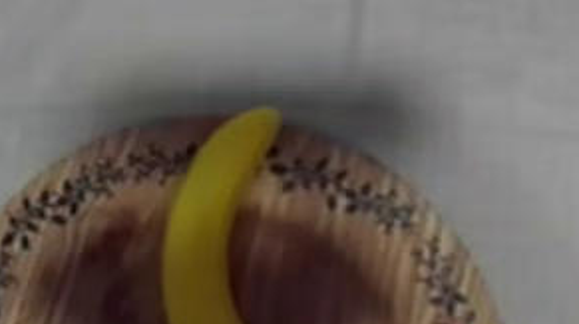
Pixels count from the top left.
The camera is 39.5 centimeters above the table.
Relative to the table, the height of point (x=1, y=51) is 0.0 centimeters.
